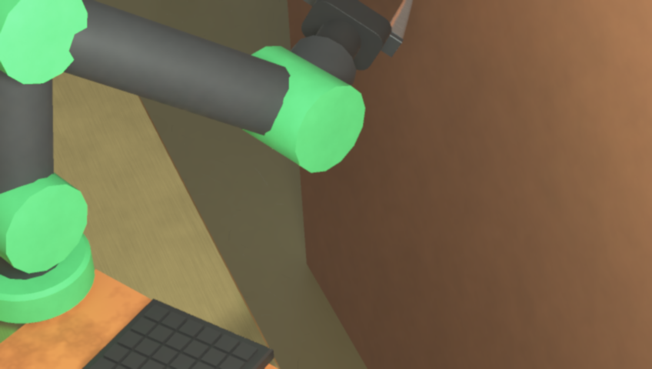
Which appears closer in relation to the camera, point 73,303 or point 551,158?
point 73,303

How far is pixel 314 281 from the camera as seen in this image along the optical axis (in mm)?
2596

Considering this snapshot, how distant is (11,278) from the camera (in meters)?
1.398

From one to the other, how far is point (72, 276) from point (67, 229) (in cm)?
4.8

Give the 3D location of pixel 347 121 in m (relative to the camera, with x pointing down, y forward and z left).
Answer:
(-0.057, 1.418, -0.019)

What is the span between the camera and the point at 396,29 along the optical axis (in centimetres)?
153.6

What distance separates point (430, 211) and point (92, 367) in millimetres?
699

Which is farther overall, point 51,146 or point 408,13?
point 408,13

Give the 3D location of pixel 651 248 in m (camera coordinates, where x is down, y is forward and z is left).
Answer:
(0.057, 1.382, -0.287)

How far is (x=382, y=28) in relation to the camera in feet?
4.938

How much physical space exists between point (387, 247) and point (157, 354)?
2.789 ft

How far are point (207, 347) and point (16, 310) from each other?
18.1cm

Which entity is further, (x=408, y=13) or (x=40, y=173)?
(x=408, y=13)

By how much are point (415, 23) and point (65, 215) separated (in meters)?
0.590

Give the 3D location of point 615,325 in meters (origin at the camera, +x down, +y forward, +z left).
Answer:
(0.135, 1.500, -0.277)

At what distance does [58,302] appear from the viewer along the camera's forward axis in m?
1.395

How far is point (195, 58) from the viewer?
4.402ft

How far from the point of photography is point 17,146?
131.6 cm

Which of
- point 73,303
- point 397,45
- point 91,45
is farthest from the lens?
point 397,45

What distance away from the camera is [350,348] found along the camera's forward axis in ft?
8.108

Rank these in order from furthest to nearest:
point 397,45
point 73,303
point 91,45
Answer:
1. point 397,45
2. point 73,303
3. point 91,45

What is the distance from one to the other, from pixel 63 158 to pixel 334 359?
957mm

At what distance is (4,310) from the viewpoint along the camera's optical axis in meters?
1.391
